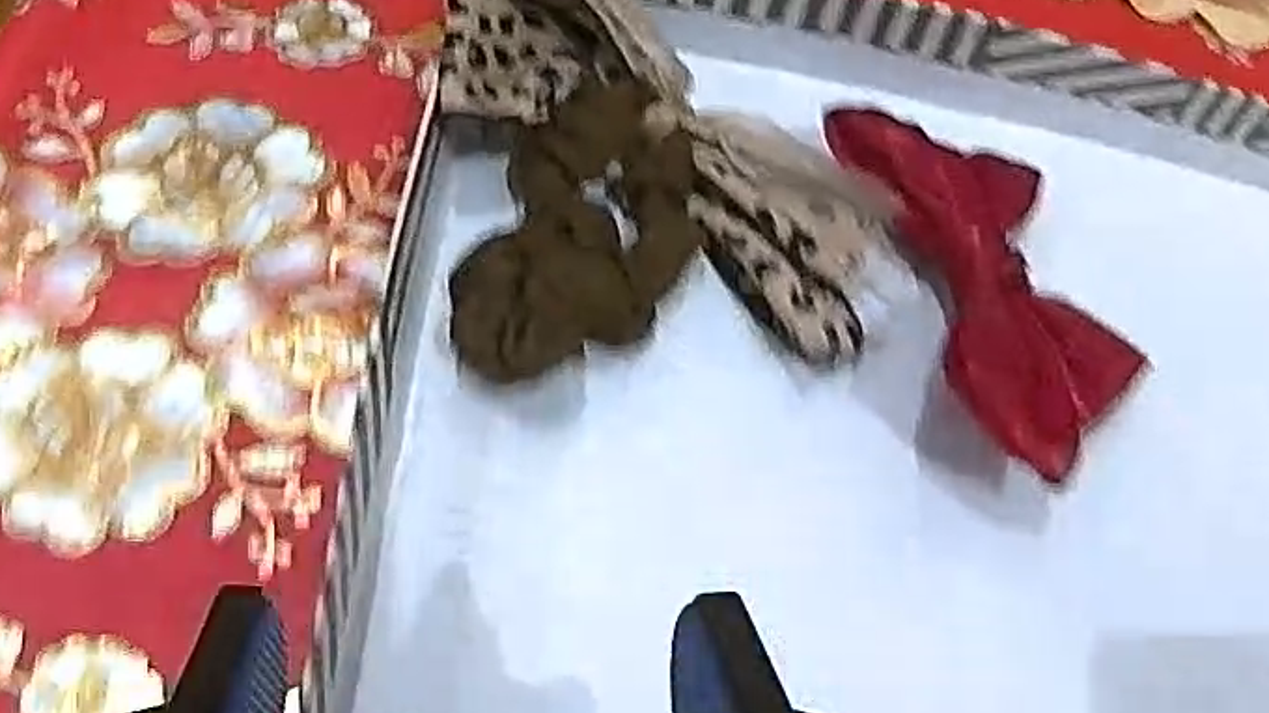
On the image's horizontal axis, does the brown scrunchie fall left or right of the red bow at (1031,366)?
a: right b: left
b
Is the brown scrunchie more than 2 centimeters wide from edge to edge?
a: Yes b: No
a
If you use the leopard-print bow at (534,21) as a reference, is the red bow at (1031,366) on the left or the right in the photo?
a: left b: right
b
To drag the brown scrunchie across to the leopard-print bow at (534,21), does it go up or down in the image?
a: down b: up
b
